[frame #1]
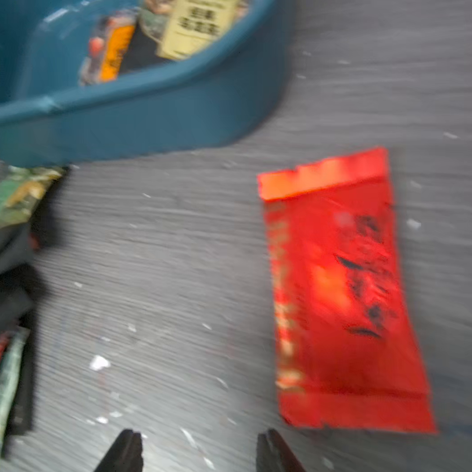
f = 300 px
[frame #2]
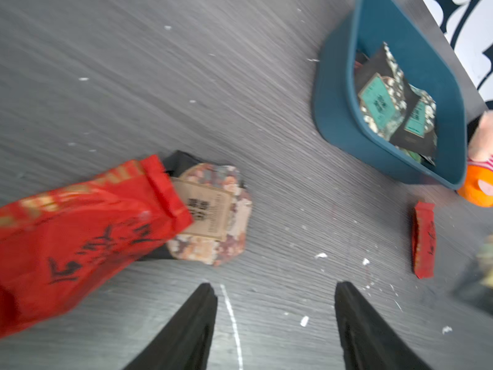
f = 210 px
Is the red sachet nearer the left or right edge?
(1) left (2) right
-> (1)
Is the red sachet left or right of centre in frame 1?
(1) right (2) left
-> (1)
